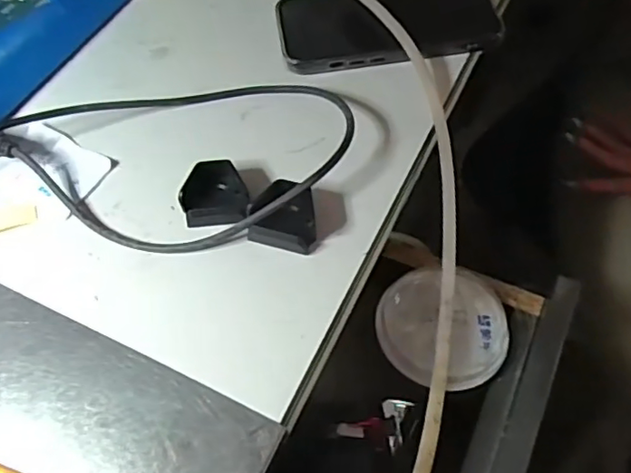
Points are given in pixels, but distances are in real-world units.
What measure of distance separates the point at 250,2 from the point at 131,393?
12.32 inches

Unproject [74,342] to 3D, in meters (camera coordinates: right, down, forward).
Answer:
(-0.126, 0.055, 0.308)

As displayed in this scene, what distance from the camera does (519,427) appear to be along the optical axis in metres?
0.381

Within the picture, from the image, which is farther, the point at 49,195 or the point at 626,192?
the point at 626,192

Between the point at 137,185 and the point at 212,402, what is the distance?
14.8 centimetres

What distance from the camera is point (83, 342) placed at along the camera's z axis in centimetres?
30.9

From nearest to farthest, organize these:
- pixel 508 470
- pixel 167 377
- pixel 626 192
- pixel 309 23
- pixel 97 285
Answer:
pixel 167 377 → pixel 97 285 → pixel 508 470 → pixel 309 23 → pixel 626 192

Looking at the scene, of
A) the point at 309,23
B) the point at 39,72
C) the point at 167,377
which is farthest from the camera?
the point at 309,23

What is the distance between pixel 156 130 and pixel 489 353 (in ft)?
0.863

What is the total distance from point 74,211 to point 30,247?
0.033 m

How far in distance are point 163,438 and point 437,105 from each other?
0.251 metres

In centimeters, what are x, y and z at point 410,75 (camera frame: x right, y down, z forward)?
(6.0, -10.5, 39.5)

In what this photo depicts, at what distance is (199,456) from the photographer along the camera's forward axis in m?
0.273

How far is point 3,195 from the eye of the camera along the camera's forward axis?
36.1 centimetres

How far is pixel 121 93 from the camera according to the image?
0.398m

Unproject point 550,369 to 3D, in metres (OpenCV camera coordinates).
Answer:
(0.145, 0.082, 0.393)

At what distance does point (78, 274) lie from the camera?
0.329 m

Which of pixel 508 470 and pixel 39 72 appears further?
pixel 39 72

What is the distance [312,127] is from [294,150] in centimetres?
2.3

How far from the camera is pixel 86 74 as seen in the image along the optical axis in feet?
1.371

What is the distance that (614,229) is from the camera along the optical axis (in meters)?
0.583

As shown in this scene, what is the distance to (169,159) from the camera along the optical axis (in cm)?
37.5
